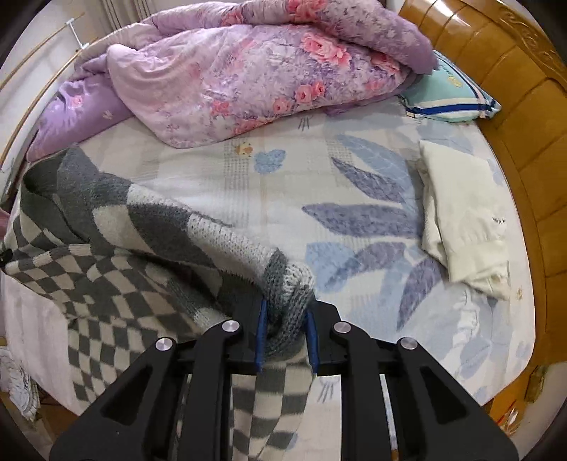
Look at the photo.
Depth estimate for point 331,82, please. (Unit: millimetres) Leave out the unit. 375
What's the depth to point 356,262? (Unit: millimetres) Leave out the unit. 362
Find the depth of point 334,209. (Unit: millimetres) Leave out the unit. 394
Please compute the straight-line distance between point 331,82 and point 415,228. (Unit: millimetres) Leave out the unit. 347
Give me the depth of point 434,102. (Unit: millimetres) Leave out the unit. 451
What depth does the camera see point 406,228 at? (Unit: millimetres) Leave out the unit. 383
